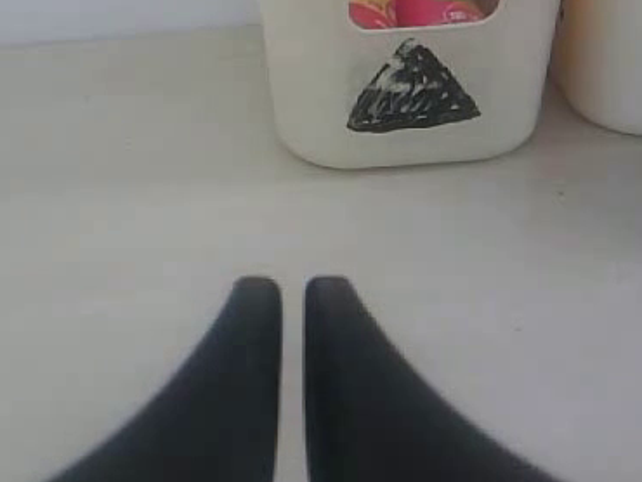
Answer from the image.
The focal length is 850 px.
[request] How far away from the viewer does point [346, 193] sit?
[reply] 48.8 cm
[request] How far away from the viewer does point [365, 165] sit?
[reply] 50.1 cm
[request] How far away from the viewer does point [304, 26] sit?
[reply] 43.8 cm
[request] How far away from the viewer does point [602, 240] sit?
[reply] 44.4 cm
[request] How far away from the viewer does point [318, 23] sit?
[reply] 43.5 cm
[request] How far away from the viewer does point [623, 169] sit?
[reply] 49.2 cm
